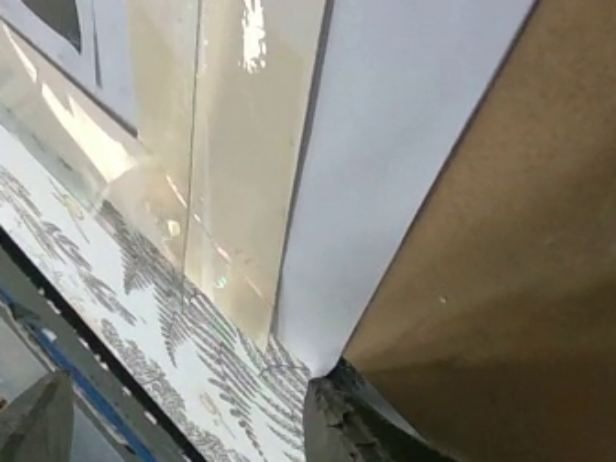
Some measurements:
Question: Say which is nearer to the lens: the surface at (538, 235) or the surface at (409, 297).
1. the surface at (538, 235)
2. the surface at (409, 297)
Answer: 1.

Question: Say which is nearer to the lens: the surface at (275, 99) or the surface at (532, 85).
1. the surface at (275, 99)
2. the surface at (532, 85)
Answer: 2.

Question: Say which is nearer to the lens: the surface at (413, 444) or the surface at (142, 338).
1. the surface at (142, 338)
2. the surface at (413, 444)
Answer: 2.

Question: The surface at (413, 444) from the surface at (142, 338), distance?
1. 14.4 centimeters
2. 9.4 centimeters
Answer: 1.

Question: The surface at (239, 215) is how far from the surface at (409, 297)?
1. 2.0 centimeters
2. 3.7 centimeters
3. 1.1 centimeters
Answer: 2.

Question: Give me the depth of the surface at (239, 215).
1. 7.9 centimeters
2. 13.1 centimeters
Answer: 2.

Question: How much is the distance from the surface at (532, 85) to the surface at (538, 235)?
1. 1.9 centimeters
2. 3.1 centimeters
Answer: 1.

